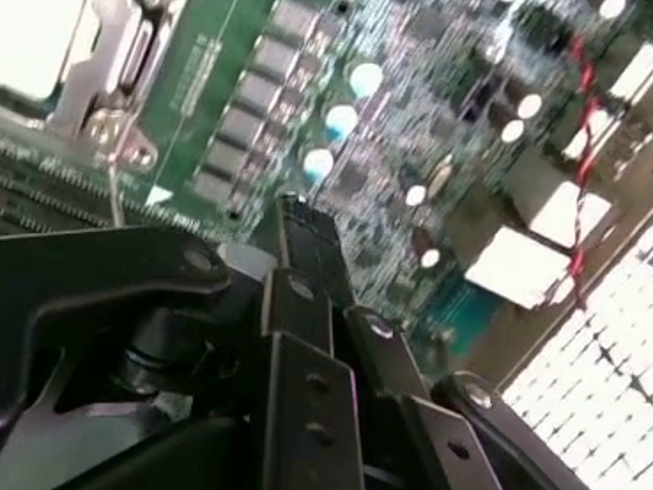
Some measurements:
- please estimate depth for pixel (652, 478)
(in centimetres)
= 14.8
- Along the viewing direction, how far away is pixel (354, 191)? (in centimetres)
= 21.0
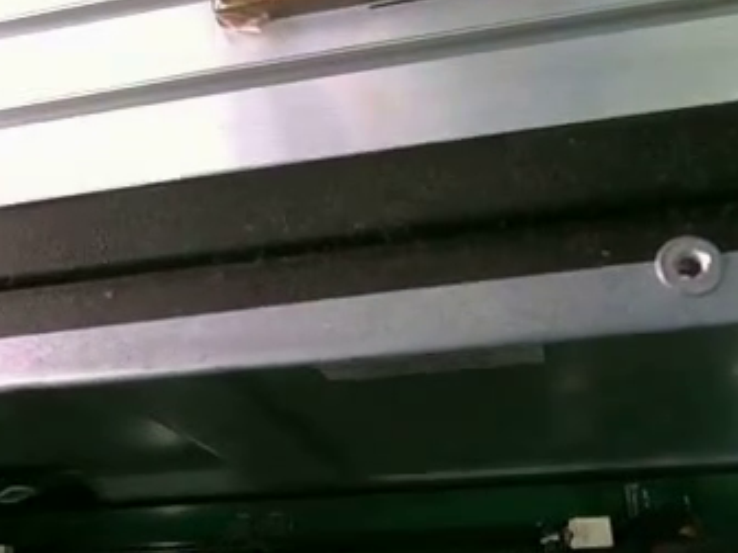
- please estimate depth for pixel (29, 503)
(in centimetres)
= 21.3
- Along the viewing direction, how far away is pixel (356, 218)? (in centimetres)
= 7.5
